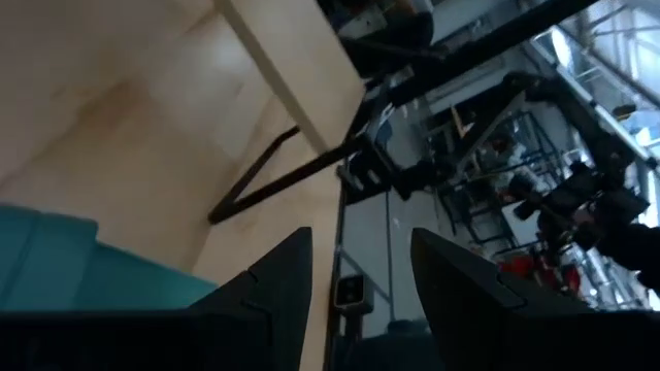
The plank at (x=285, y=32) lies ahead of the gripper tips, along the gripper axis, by 200 millimeters.
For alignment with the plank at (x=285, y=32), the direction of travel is left.
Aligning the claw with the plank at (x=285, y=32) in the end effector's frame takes 49 millimeters to the left and 82 millimeters up.
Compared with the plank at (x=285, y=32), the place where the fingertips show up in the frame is lower.
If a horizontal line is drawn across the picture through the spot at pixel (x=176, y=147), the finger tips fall below it.
